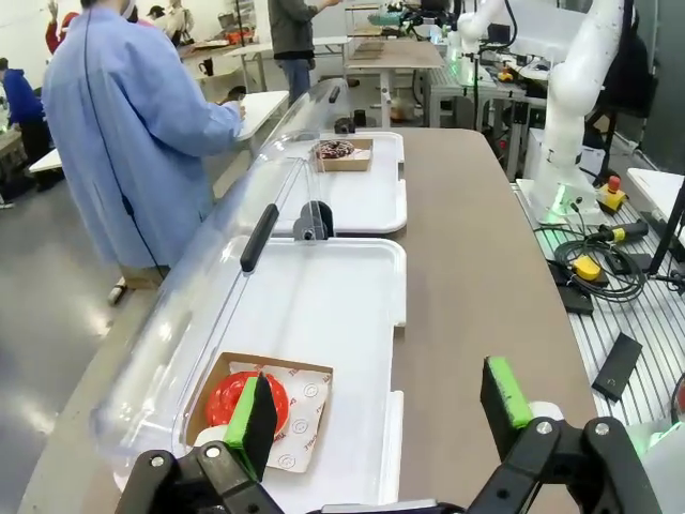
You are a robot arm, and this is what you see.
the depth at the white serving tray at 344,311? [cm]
53.3 cm
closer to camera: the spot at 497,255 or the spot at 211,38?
The spot at 497,255
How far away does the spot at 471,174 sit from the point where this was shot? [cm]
84.0 cm
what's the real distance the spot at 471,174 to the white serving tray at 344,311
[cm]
50.3 cm
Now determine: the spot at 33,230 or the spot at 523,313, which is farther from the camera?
The spot at 33,230
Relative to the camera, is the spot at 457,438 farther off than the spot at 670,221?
No
